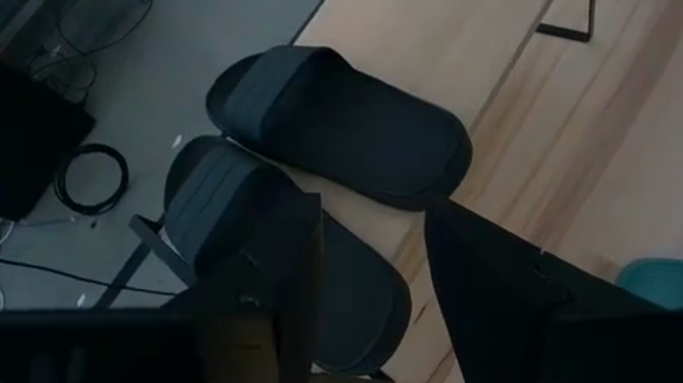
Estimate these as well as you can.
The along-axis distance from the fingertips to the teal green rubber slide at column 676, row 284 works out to 0.178m.
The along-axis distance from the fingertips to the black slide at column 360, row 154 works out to 0.231m.
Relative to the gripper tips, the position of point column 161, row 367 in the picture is lower.
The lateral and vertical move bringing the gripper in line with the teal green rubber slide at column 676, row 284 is 0.237m right and 0.154m down.
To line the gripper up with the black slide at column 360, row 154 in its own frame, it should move 0.010m right and 0.075m down.
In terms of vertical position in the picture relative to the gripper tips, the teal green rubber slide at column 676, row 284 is further down.
